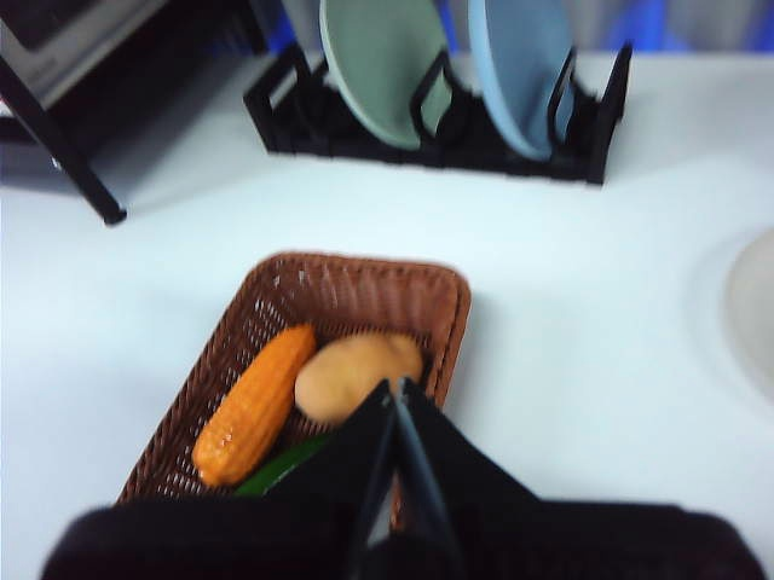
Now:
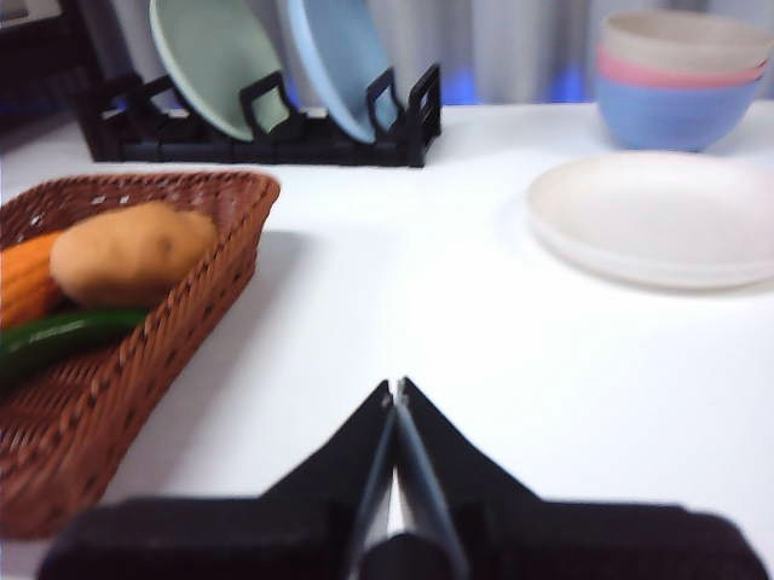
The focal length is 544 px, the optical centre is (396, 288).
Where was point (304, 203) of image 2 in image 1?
[478, 240]
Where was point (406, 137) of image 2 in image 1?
[588, 147]
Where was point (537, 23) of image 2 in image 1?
out of view
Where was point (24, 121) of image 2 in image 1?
[187, 72]
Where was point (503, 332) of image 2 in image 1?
[691, 476]
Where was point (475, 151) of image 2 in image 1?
[665, 154]
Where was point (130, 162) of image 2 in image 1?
[302, 158]
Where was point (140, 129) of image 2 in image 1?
[307, 123]
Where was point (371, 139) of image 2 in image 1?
[547, 156]
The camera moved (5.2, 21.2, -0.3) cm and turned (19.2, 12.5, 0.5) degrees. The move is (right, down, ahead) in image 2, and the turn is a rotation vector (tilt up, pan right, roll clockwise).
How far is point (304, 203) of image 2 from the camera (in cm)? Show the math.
Same point in image 1: (478, 240)
Lens distortion: small
Without the rotation = (478, 240) rotated by (-19.2, -12.5, -0.5) degrees = (359, 425)
Parallax in y = 425 − 203 = 222 px
Pixels from centre = 425 − 288 = 137 px
Depth = (focal length × move down − pixels from centre × move ahead) ÷ parallax = (544 × 21.2 − 137 × (-0.3)) ÷ 222 = (11532.8 − (-41.1)) ÷ 222 = 11573.9 ÷ 222 = 52.1 cm
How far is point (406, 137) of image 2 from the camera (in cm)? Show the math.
Same point in image 1: (588, 147)
Lens distortion: small
Without the rotation = (588, 147) rotated by (-19.2, -12.5, -0.5) degrees = (457, 334)
Parallax in y = 334 − 137 = 197 px
Pixels from centre = 334 − 288 = 46 px
Depth = (focal length × move down − pixels from centre × move ahead) ÷ parallax = (544 × 21.2 − 46 × (-0.3)) ÷ 197 = (11532.8 − (-13.8)) ÷ 197 = 11546.6 ÷ 197 = 58.6 cm
